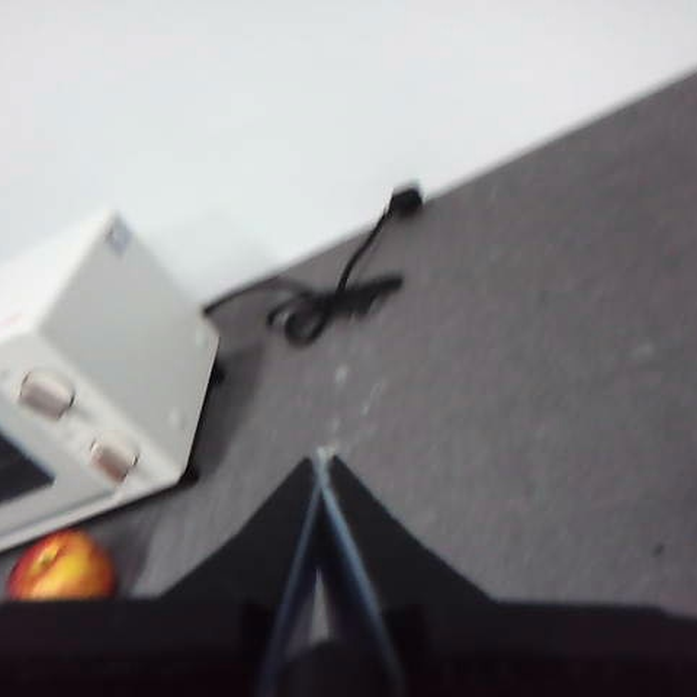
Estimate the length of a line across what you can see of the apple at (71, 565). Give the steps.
Actual size ≈ 7.1 cm
Endpoints: (15, 565), (112, 565)
Size in the image = 112 - 15 = 97 px
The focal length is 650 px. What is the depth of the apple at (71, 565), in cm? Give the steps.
Depth = focal length · actual size / size in the image = 650 · 7.1 / 97 = 47.6 cm
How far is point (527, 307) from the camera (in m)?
0.532
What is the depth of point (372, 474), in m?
0.479
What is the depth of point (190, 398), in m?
0.600
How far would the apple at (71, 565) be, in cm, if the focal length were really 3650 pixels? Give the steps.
Depth = focal length · actual size / size in the image = 3650 · 7.1 / 97 = 267.2 cm
